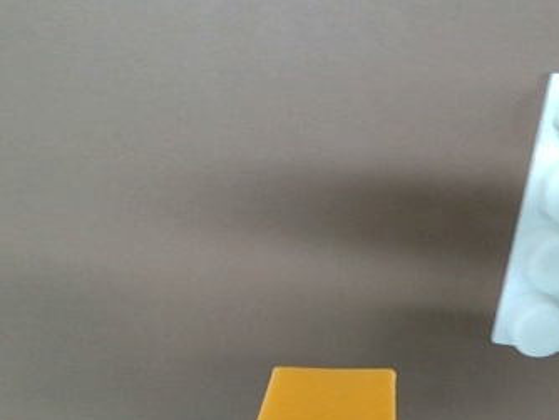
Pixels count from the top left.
### What's the camera depth reading for the surface at (236, 310)? (Unit: inches) Answer in a sentence.
As far as I can tell, the surface at (236, 310) is 12.5 inches from the camera.

### What's the camera depth reading for the surface at (181, 181)? (Unit: inches) Answer in a sentence.
As far as I can tell, the surface at (181, 181) is 12.0 inches from the camera.

### What's the camera depth reading for the surface at (174, 226)? (Unit: inches) Answer in a sentence.
As far as I can tell, the surface at (174, 226) is 12.2 inches from the camera.

### What's the camera depth reading for the surface at (338, 323)? (Unit: inches) Answer in a sentence.
As far as I can tell, the surface at (338, 323) is 12.3 inches from the camera.

### What's the camera depth reading for the surface at (312, 278)? (Unit: inches) Answer in a sentence.
As far as I can tell, the surface at (312, 278) is 12.1 inches from the camera.

### What's the camera depth reading for the surface at (554, 255)? (Unit: inches) Answer in a sentence.
As far as I can tell, the surface at (554, 255) is 10.6 inches from the camera.

### How far from the camera would you say the surface at (102, 243) is? (Unit: inches) Answer in a sentence.
Seen from the camera, the surface at (102, 243) lies at a depth of 12.5 inches.

